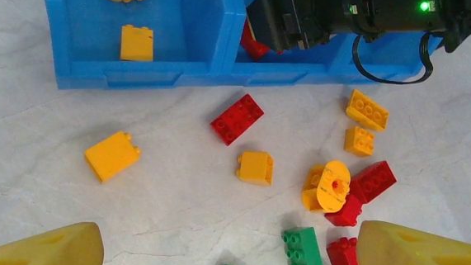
Answer false or true: in the wrist camera view, the gripper is to the left of the yellow lego seen at (112, 154).

False

Facing the camera, which way do I nudge the yellow lego seen at (112, 154) so it gets nearer the yellow-orange lego seen at (256, 171), my right or left?

Left

If a horizontal line sweeps down the photo from its top edge, which would it touch first, the yellow lego seen at (112, 154) or the green brick seen at (303, 253)?

The yellow lego

